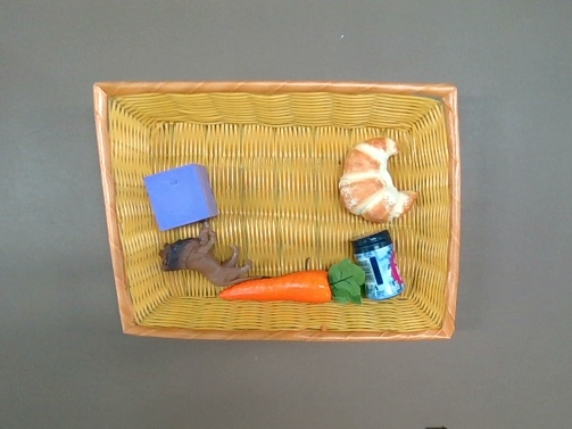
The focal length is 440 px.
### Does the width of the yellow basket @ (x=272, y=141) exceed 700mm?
no

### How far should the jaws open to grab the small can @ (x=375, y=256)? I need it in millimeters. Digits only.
37

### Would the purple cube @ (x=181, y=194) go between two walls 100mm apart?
yes

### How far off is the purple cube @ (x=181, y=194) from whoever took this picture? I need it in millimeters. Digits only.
488

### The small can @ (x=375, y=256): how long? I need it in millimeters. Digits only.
77

